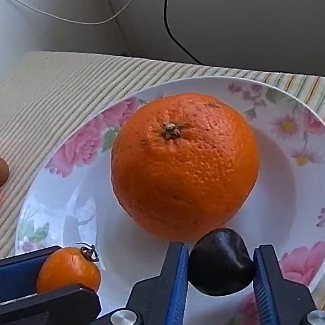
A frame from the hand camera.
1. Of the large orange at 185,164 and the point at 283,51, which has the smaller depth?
the large orange at 185,164
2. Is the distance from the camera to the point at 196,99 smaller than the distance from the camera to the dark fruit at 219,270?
nope
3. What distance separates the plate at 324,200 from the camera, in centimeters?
~13 cm
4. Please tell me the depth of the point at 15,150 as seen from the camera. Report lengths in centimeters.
~31 cm
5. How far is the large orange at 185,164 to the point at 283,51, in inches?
~15 in
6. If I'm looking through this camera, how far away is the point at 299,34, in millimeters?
~412 mm
